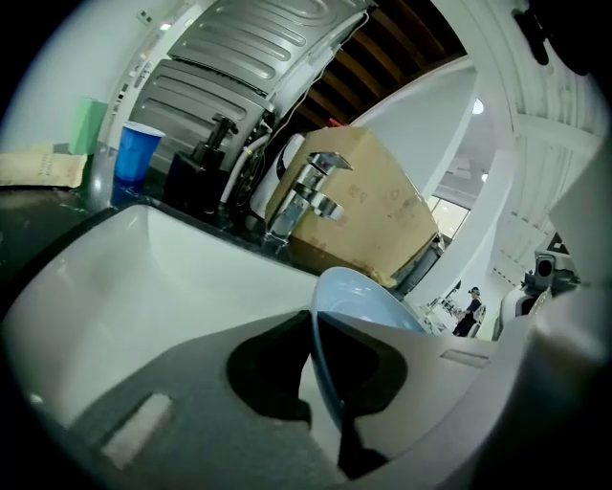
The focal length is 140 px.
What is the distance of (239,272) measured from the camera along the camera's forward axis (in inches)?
8.93

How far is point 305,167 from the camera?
0.225 m

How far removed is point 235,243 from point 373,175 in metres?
0.321

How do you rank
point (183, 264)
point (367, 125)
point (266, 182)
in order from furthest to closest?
point (367, 125), point (266, 182), point (183, 264)

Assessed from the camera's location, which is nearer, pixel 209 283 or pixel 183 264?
pixel 183 264

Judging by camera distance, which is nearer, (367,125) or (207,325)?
(207,325)

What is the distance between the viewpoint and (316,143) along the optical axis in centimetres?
44.3

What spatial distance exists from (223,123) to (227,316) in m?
0.312

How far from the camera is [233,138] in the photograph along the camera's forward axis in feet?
1.288

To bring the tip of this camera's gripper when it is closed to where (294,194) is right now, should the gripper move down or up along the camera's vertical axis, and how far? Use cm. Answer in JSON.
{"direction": "up", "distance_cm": 13.2}

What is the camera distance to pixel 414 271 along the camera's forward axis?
1.218m

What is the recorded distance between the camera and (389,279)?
429mm

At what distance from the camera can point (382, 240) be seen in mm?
428

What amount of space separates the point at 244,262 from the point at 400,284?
1.444 metres

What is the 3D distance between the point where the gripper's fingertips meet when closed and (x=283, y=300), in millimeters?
184

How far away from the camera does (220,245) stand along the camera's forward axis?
201mm

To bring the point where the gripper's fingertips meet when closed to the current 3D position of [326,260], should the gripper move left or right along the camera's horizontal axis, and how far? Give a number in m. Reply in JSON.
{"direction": "right", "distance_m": 0.037}

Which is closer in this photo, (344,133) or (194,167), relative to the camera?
(194,167)

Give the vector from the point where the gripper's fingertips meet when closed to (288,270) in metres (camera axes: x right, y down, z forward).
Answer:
(-0.043, 0.000, 0.144)

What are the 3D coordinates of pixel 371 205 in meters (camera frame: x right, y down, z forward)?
(0.164, -0.091, 0.347)

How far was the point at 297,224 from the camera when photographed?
0.343m

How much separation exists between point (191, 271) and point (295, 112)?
2253 millimetres

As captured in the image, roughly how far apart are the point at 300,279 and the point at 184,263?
0.205 m

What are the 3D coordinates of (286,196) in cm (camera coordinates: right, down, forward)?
(-3.7, -7.8, 24.8)

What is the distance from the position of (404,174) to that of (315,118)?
199.1cm

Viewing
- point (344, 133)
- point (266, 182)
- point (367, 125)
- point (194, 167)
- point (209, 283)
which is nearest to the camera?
point (194, 167)

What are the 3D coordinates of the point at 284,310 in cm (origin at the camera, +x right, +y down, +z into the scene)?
(-4.7, 14.4, 27.8)
